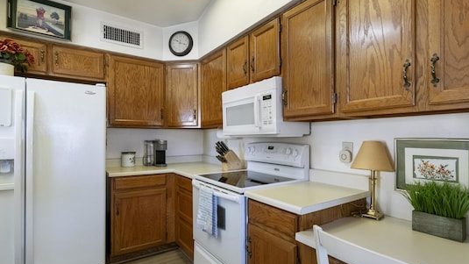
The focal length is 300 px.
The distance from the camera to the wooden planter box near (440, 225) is 143.4 cm.
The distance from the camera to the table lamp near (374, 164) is 169.4 cm.
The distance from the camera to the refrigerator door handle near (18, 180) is 209.8 cm.
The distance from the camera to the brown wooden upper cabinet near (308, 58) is 188.1 cm.
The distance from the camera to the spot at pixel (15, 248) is 211.2 cm.
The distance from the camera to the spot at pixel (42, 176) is 221.4 cm.
